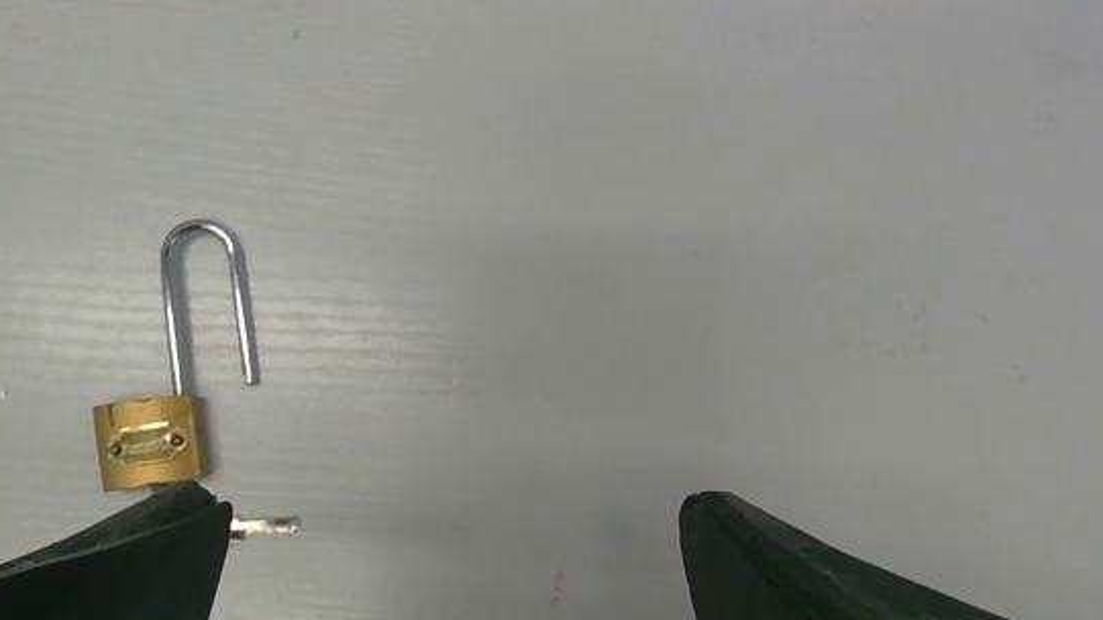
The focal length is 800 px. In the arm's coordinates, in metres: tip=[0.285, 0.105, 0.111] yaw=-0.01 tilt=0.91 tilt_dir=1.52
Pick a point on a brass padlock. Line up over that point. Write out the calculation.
Brass padlock: at (149, 439)
Going straight down, the gripper lands at: (439, 472)
Offset right in the image ≈ -0.086 m
Offset up in the image ≈ 0.010 m
Image right, in the arm's axes = (cos(yaw), sin(yaw)) = (cos(-0.01), sin(-0.01)) = (1.000, -0.010)
Image up, in the arm's axes = (-sin(yaw), cos(yaw)) = (0.010, 1.000)
Move = offset right * image right + offset up * image up = -0.086 * (1.000, -0.010) + 0.010 * (0.010, 1.000) = (-0.086, 0.011) m
Goal = tip + move = (0.285, 0.105) + (-0.086, 0.011) = (0.199, 0.116) m
Distance to move = sqrt((-0.086)^2 + 0.011^2) = 0.087 m
Already lined up (within 0.02 m)? 0.087 >= 0.02, so no
